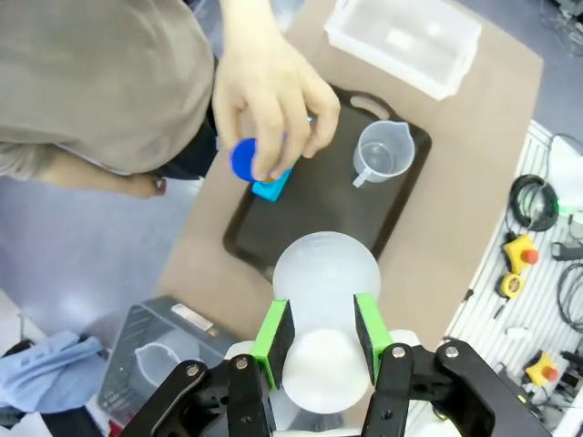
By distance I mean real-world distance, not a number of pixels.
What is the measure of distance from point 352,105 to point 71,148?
0.551 meters

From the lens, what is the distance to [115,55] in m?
0.376

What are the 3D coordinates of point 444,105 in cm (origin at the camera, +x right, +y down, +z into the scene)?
(31.9, -25.2, 62.5)

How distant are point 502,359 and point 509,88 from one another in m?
0.714

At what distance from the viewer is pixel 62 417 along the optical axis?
1212 mm

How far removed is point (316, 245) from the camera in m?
0.217

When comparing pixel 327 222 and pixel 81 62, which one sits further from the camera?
pixel 327 222

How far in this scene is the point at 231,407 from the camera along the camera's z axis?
8.1 centimetres

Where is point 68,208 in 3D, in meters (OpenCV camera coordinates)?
(-1.343, -0.094, 1.658)

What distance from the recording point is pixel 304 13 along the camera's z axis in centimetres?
64.3

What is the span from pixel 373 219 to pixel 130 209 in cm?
142.8

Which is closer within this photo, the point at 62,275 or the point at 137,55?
the point at 137,55

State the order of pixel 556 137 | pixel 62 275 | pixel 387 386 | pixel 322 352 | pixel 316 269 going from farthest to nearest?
1. pixel 62 275
2. pixel 556 137
3. pixel 316 269
4. pixel 322 352
5. pixel 387 386

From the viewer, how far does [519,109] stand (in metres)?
0.610

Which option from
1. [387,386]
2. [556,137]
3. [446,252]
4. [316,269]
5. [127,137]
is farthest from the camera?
[556,137]

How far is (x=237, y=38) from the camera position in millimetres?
258

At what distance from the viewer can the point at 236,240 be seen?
25.69 inches

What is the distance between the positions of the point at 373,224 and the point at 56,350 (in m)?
1.567

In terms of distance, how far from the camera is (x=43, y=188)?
167.7 centimetres

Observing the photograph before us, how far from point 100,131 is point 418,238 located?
0.616 metres

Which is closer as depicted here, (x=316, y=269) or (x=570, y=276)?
(x=316, y=269)

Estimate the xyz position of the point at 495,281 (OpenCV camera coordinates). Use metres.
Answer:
(0.530, 0.153, 0.755)

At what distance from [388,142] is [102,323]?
180.4cm
